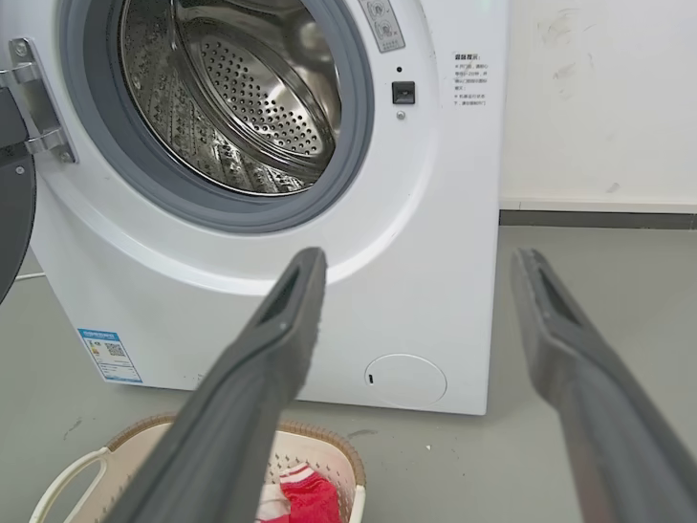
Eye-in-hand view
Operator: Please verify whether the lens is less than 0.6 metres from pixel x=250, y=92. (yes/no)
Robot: no
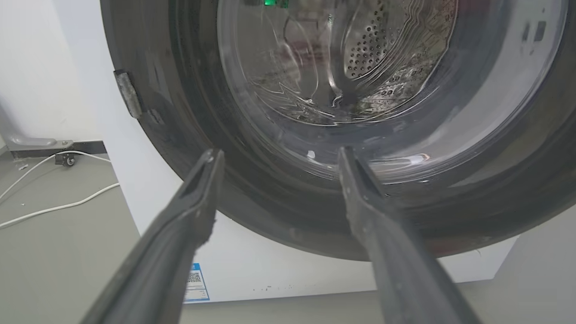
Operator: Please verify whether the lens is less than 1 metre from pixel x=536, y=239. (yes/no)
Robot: yes
